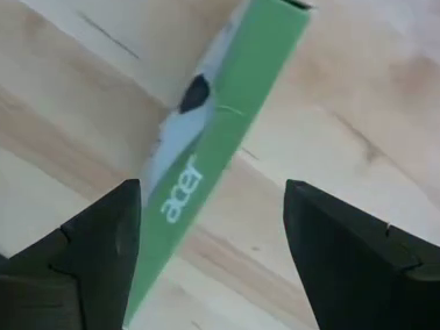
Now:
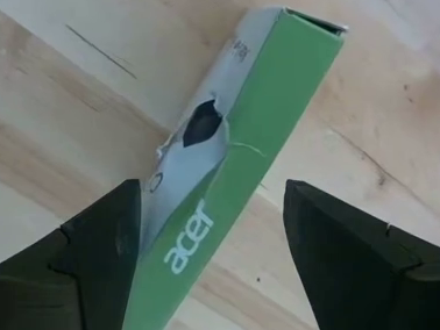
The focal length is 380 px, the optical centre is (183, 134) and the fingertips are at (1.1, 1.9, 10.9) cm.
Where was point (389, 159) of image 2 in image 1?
[377, 134]
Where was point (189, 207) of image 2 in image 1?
[181, 163]
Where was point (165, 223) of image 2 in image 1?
[161, 179]
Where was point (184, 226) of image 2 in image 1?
[177, 179]
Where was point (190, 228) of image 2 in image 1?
[182, 181]
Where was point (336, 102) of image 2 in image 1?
[326, 81]
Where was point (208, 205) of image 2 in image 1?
[198, 160]
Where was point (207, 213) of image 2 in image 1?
[196, 167]
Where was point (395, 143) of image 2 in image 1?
[382, 119]
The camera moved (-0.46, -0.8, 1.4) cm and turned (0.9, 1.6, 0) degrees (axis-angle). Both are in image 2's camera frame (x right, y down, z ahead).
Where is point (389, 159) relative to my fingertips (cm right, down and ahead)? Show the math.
In image 1: (377, 134)
Lens distortion: small
Corrected for the turn = (377, 134) rotated by (-0.9, -1.6, 0) degrees = (364, 140)
Disparity in x = 364 − 389 = -25 px
Pixels from centre = 364 − 183 = 181 px
Depth = (focal length × move right − pixels from centre × move ahead) / disparity = (380 × (-0.46) − 181 × 1.4) / (-25) = (-174.8 − 253.4) / (-25) = -428.2 / (-25) = 17.1 cm
Right of the camera = (x − centre x) × depth / focal length = (389 − 183) × 17.1 / 380 = 9.3 cm
Down from the camera = (y − centre y) × depth / focal length = (159 − 134) × 17.1 / 380 = 1.1 cm
From the fingertips = (right, down, depth) − fingertips = (9.3, 1.1, 17.1) − (1.1, 1.9, 10.9) = (8.2, -0.8, 6.2) cm
Between the fingers? no
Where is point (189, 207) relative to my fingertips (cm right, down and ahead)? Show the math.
In image 1: (181, 163)
Lens distortion: small
Corrected for the turn = (181, 163) rotated by (-0.9, -1.6, 0) degrees = (170, 169)
Disparity in y = 169 − 207 = -38 px
Pixels from centre = 169 − 134 = 35 px
Depth = (focal length × move down − pixels from centre × move ahead) / disparity = (380 × (-0.8) − 35 × 1.4) / (-38) = (-304 − 49) / (-38) = -353 / (-38) = 9.3 cm
Right of the camera = (x − centre x) × depth / focal length = (189 − 183) × 9.3 / 380 = 0.1 cm
Down from the camera = (y − centre y) × depth / focal length = (207 − 134) × 9.3 / 380 = 1.8 cm
From the fingertips = (right, down, depth) − fingertips = (0.1, 1.8, 9.3) − (1.1, 1.9, 10.9) = (-1.0, -0.1, -1.6) cm
Between the fingers? yes
